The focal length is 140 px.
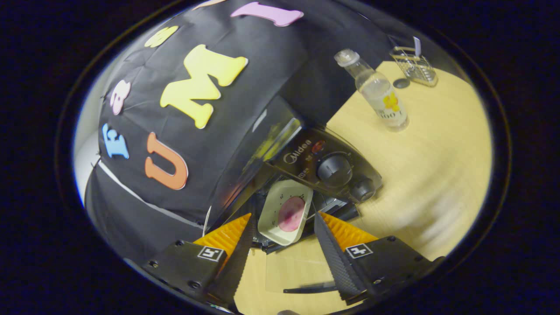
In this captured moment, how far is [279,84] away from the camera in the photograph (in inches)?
16.92

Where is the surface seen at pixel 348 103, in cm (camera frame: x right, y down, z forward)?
(22.0, -21.2, 38.3)

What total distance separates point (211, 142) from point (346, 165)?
525 millimetres

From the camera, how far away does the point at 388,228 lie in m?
0.142

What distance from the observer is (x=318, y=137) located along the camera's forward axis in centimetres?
10.7

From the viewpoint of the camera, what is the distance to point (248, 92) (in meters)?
0.440

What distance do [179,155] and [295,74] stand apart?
0.618 metres

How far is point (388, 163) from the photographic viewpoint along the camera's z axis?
0.660 ft

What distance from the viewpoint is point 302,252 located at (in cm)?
25.0

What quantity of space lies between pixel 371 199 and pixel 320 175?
158 mm

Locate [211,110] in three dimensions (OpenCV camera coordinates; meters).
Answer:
(-0.264, -0.219, 0.454)

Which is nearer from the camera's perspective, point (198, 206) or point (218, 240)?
point (218, 240)

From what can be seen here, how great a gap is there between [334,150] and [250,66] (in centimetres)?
48.2

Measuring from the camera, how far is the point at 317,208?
9.34 inches

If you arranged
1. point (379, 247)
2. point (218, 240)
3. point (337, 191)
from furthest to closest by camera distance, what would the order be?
point (337, 191)
point (218, 240)
point (379, 247)

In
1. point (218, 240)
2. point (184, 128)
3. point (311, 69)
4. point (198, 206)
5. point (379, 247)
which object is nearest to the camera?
point (379, 247)

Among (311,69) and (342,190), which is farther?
(311,69)

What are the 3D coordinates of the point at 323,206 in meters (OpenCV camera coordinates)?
(0.077, 0.092, 0.230)

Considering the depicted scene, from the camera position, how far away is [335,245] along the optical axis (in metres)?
0.079

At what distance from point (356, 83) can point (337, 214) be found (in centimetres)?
26.8

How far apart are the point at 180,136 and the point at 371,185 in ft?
2.104

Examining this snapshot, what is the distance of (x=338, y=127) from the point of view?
0.372 metres

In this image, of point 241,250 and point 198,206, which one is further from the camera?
point 198,206
